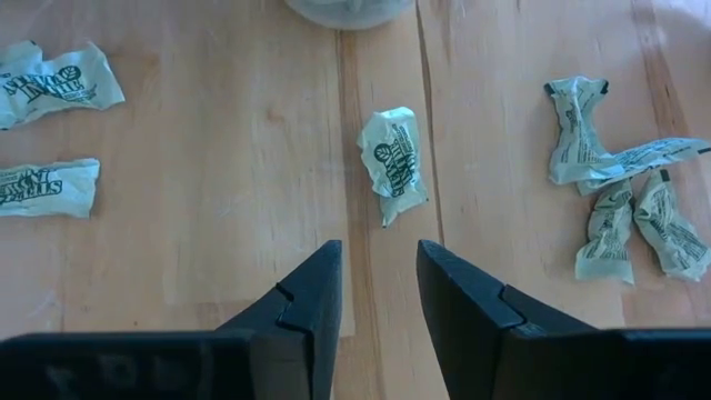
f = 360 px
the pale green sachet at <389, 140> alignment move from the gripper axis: 6 mm to the right / 22 mm up.
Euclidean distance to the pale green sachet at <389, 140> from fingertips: 73 mm.
